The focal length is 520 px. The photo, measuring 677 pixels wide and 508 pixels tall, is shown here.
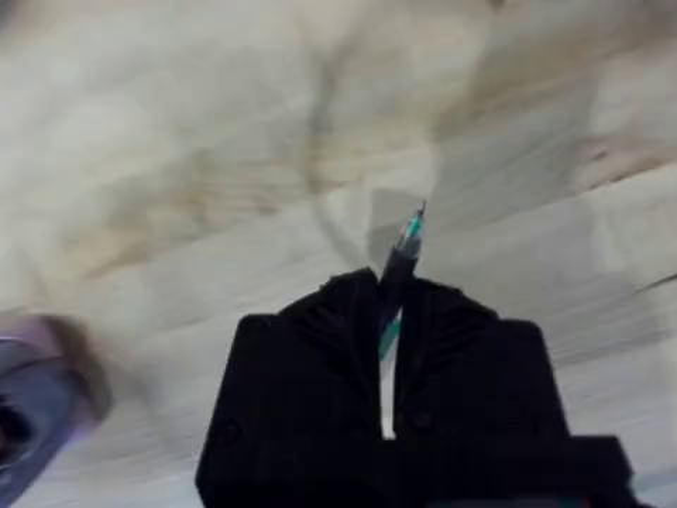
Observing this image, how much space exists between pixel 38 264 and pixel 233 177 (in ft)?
0.459

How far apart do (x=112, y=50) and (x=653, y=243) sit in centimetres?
30.2

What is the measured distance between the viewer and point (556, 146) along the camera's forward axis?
25.2 centimetres

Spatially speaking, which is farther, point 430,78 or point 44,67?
point 44,67

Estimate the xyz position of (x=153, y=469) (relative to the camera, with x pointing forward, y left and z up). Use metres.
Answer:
(0.356, 0.123, -0.144)

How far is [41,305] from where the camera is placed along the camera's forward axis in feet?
1.110

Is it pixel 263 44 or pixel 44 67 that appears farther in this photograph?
pixel 44 67

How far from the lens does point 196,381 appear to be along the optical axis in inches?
13.06

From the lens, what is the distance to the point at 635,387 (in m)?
0.277

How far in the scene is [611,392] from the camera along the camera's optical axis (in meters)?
0.280

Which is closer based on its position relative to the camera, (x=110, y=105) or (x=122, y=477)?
(x=110, y=105)

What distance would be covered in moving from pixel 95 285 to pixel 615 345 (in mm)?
306

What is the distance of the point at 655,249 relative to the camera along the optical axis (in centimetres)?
25.5

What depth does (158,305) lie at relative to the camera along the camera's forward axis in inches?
12.69

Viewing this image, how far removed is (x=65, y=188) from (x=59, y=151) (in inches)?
0.83

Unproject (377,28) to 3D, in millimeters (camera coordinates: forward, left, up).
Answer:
(253, -19, 112)

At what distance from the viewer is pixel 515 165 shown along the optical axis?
0.259 meters

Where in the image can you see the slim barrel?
(401, 275)
